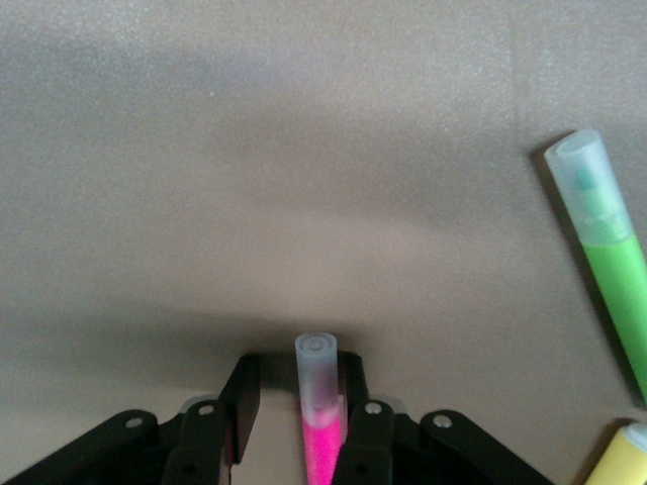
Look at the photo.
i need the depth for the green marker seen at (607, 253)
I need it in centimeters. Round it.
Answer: The camera is 13 cm from the green marker seen at (607, 253).
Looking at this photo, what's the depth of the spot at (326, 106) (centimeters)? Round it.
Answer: It's about 12 cm away.
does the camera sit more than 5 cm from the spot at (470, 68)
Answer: Yes.
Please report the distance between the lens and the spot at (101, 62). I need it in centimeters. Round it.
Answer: I'd say 11 cm.
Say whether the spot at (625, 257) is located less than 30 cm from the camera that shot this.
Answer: Yes.
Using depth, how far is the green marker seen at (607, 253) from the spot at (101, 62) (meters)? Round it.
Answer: It comes to 0.17 m.
